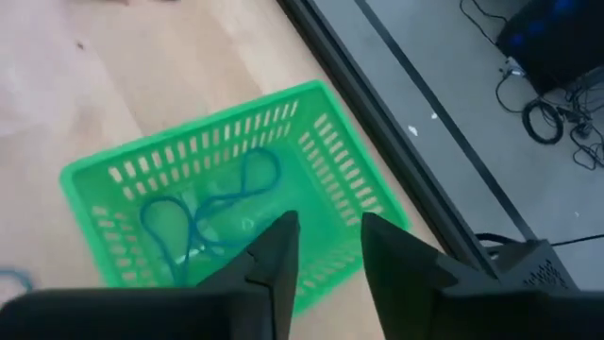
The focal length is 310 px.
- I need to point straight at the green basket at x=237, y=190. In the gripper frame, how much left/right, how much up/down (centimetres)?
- Go 5.7 centimetres left and 3.2 centimetres down.
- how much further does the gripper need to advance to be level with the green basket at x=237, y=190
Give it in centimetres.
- It's 10.0 centimetres.
